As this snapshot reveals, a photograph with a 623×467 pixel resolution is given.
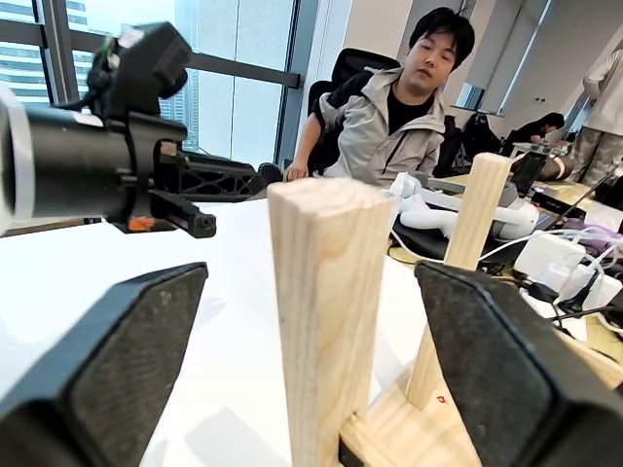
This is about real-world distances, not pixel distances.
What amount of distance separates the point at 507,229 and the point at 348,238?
652 millimetres

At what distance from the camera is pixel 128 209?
0.141 meters

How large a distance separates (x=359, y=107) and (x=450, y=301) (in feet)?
3.644

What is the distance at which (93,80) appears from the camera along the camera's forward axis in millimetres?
127

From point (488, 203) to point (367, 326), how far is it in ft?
0.445

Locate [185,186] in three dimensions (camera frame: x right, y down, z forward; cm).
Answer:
(-7.0, -3.6, 16.4)

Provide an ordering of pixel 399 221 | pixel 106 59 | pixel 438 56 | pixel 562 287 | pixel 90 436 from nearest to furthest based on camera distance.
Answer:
pixel 90 436 < pixel 106 59 < pixel 562 287 < pixel 399 221 < pixel 438 56

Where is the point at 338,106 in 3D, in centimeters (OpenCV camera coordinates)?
(10.0, -53.5, 109.6)

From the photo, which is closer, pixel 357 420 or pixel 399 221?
pixel 357 420

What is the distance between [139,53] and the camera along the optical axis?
124mm

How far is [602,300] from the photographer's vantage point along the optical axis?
44.5 centimetres

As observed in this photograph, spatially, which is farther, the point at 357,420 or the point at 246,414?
the point at 246,414

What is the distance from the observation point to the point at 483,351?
6.5 centimetres

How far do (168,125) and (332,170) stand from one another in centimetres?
106.6

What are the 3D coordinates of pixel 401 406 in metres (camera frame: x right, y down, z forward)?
(0.079, 0.136, 0.260)

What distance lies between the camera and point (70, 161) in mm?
117

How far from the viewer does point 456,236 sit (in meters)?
0.216

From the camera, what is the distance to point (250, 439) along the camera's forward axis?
9.21 inches

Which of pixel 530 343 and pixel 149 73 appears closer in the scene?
pixel 530 343

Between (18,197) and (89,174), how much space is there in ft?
0.083

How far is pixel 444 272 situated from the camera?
83 millimetres

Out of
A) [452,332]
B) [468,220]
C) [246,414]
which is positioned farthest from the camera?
[246,414]

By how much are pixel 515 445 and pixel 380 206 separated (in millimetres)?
67
